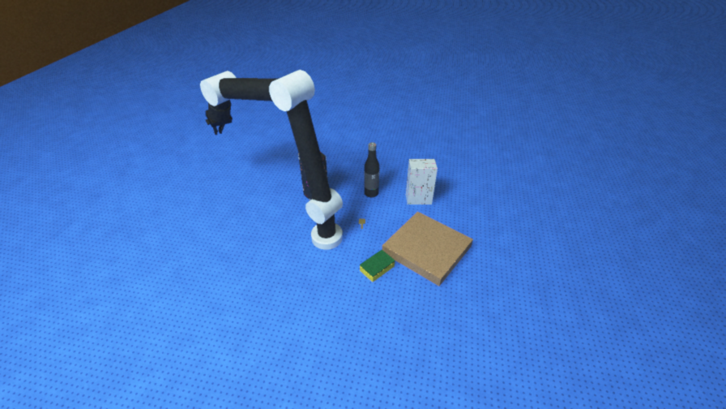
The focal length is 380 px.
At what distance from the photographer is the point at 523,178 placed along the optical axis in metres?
1.64

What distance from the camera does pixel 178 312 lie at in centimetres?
113.8

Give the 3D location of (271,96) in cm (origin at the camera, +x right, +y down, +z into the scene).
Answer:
(-25.1, -29.8, 104.8)

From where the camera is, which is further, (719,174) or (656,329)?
(719,174)

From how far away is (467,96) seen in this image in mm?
2239

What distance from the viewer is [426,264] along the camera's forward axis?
4.025 feet

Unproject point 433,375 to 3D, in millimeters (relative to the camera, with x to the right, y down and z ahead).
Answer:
(186, 446, 997)

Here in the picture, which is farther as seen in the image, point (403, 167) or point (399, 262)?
point (403, 167)

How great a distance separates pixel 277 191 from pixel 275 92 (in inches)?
23.89

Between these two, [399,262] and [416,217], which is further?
[416,217]

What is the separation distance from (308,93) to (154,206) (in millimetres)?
866

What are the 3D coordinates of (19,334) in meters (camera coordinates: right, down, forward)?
(-0.979, 0.370, 1.084)

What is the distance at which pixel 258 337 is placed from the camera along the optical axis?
107.6 centimetres

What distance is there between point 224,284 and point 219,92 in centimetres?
60.9

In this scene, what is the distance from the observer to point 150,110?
82.67 inches

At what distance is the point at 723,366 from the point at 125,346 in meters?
1.62

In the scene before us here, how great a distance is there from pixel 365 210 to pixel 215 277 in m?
0.59

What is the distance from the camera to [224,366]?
1015 millimetres

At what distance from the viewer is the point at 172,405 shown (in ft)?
3.08

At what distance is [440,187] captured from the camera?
159.3 centimetres

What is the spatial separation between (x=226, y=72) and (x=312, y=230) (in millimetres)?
595
